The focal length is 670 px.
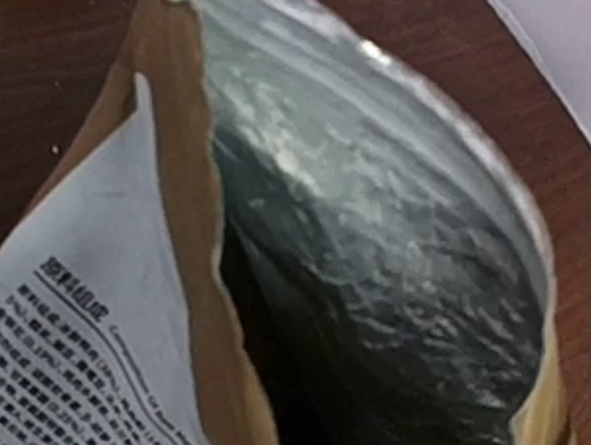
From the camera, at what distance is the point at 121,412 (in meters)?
0.14

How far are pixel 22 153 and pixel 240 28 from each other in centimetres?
33.5

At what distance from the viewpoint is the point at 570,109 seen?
2.379 ft

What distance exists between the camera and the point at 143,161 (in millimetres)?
122

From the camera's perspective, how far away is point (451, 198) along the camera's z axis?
11.0 cm

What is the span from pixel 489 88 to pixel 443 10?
0.10m

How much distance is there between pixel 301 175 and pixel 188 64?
32 mm

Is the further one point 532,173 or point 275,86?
point 532,173

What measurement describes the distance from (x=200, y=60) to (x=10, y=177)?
0.33 m

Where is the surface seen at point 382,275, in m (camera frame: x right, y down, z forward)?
(0.017, 0.010, 0.126)

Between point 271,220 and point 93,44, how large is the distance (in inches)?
15.00

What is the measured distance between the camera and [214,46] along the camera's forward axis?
0.375ft

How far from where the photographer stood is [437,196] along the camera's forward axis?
0.11m

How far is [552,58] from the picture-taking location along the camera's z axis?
2.372 ft

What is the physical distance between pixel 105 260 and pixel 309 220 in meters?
0.04

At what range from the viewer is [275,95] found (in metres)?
0.12

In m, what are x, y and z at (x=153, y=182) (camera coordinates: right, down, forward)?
(-0.026, -0.007, 0.120)

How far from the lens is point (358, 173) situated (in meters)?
0.12

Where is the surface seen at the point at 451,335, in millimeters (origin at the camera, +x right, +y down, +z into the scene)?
(29, 21, 122)

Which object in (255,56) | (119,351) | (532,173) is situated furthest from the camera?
(532,173)

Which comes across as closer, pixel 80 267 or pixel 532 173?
pixel 80 267

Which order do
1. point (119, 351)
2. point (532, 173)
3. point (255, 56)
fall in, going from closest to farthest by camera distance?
point (255, 56), point (119, 351), point (532, 173)

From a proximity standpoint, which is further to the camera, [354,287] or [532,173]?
[532,173]
